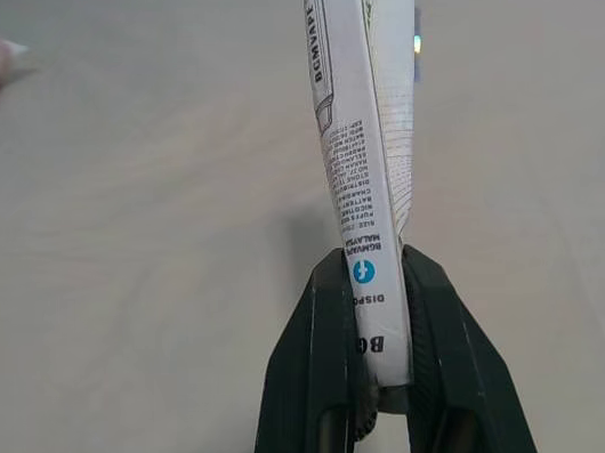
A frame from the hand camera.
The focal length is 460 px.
### Which sits closer to the camera, pixel x=95, y=346 or pixel x=390, y=296, in this frame?
A: pixel x=95, y=346
B: pixel x=390, y=296
B

### Identify the one closer to the camera: the white wrapper near x=363, y=106 or pixel x=510, y=396.
A: the white wrapper near x=363, y=106
B: pixel x=510, y=396
B

### Distance of pixel x=523, y=235 from the lens?
A: 119.2 cm
B: 25.3 cm
C: 258.7 cm
D: 54.9 cm
B

### Which is closest to the camera between pixel x=322, y=269 and pixel x=129, y=281?
A: pixel x=129, y=281
B: pixel x=322, y=269
B

### How far is pixel x=130, y=167 from me, looking through this camera?
A: 98.5 cm
B: 60.3 cm
C: 161.0 cm
D: 36.9 cm
D

